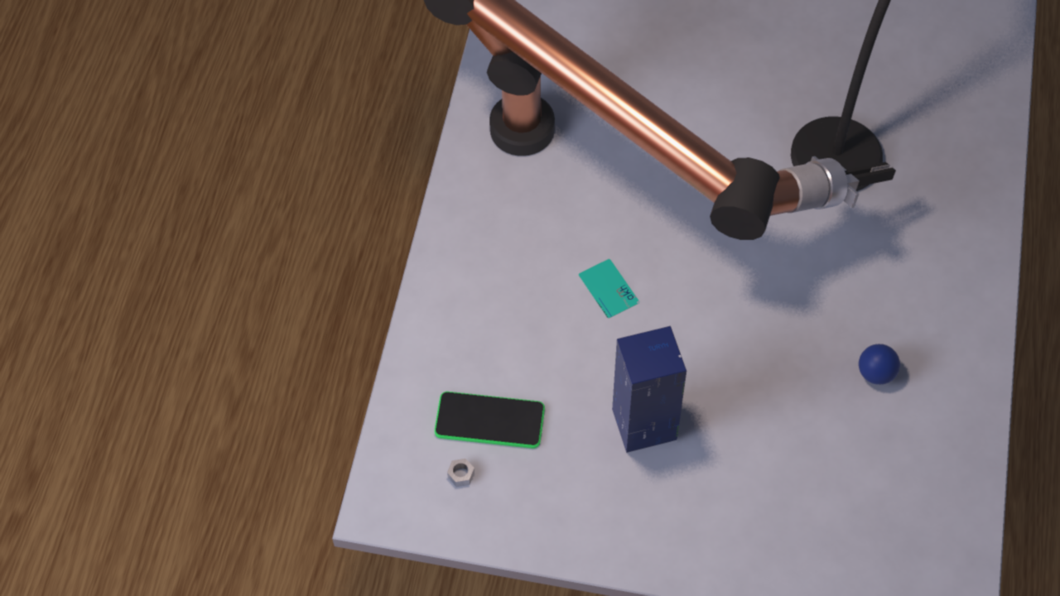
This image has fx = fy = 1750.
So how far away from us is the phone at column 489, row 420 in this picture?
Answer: 2.40 metres
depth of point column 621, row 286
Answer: 2.52 metres
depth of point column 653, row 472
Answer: 2.37 metres
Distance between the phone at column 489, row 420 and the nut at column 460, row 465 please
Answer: 0.08 metres
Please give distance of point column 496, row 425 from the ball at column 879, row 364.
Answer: 0.53 metres
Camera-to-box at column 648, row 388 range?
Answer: 2.23 metres
